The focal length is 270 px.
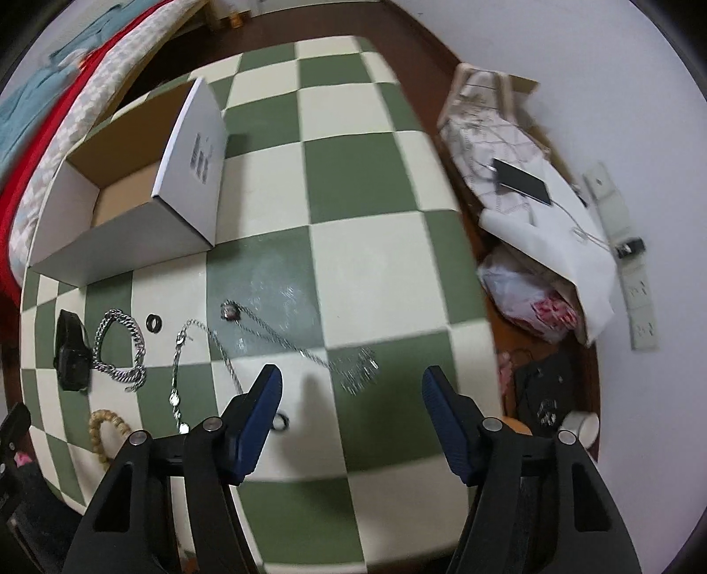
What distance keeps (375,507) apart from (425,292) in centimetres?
13.9

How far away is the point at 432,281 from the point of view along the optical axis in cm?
16.2

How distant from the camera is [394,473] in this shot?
0.451 ft

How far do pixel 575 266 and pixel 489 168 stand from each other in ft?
0.842

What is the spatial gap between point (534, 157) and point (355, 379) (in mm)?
659

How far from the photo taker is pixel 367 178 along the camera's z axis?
17.7cm

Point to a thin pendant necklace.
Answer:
(305, 349)

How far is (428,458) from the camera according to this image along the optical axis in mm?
139

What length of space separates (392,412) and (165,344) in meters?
0.154

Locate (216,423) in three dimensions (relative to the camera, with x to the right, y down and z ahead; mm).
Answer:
(-41, 38, 70)

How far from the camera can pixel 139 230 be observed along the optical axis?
0.118m

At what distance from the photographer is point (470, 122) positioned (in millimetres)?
468

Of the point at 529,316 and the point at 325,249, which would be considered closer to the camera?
the point at 325,249

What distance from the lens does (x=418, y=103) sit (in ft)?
2.473

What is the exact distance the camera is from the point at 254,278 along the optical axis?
0.162m

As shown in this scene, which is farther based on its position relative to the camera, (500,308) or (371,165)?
(500,308)

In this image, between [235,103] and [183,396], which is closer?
[183,396]

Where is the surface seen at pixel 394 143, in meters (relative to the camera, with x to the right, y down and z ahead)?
(0.033, -0.121, 0.184)
